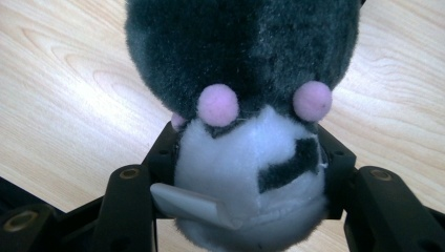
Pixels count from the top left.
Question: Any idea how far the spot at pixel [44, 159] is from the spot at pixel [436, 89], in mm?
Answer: 384

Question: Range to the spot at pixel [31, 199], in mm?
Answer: 230

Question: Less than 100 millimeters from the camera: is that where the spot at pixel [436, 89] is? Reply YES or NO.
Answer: NO

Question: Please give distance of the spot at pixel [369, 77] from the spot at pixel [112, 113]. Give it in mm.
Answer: 246

